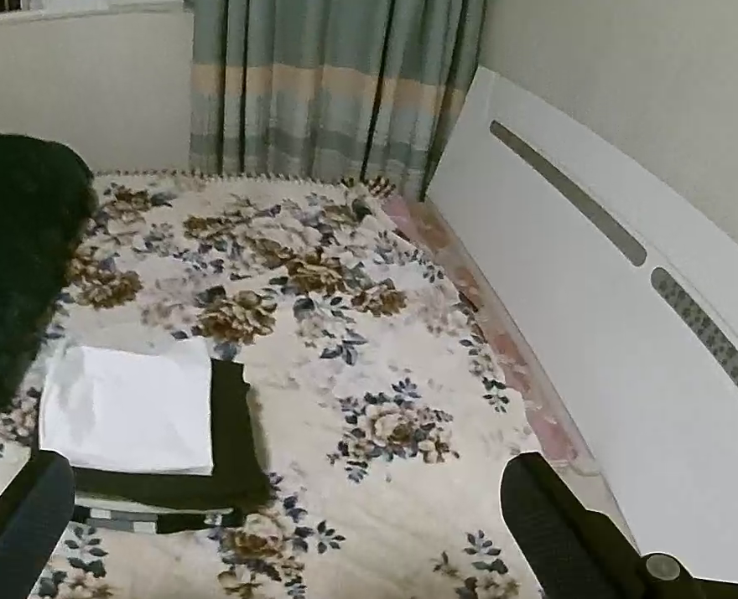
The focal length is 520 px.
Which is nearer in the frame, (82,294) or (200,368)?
(200,368)

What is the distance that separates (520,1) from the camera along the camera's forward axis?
1353 millimetres

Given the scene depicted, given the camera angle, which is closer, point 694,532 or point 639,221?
point 694,532

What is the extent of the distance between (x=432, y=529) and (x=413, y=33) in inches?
57.86

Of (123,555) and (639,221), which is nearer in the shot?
(123,555)

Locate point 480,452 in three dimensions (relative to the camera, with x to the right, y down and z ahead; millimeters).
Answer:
(210, 276, 901)

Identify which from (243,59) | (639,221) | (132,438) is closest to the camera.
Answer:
(132,438)

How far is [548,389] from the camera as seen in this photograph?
110.3 centimetres

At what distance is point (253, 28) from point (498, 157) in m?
0.849

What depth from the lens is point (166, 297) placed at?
1053 millimetres

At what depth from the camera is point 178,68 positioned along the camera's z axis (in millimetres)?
1531

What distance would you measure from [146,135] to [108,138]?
14.1cm

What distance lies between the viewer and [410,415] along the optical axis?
3.087 feet

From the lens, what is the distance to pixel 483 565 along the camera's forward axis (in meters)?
0.733

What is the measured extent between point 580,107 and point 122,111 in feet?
4.749

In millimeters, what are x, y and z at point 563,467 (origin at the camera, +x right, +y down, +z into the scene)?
(382, 317, 909)

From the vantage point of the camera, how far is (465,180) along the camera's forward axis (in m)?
1.609

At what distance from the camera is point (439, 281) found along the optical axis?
4.290ft

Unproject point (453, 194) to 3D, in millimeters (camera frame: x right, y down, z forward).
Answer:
(284, -344, 1674)

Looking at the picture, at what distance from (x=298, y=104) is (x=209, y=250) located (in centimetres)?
70.6

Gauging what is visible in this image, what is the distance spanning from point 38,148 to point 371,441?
110.3 cm

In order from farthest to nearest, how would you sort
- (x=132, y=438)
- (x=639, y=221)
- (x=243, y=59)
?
(x=243, y=59) > (x=639, y=221) > (x=132, y=438)

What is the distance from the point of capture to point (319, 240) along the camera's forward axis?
1.350 metres
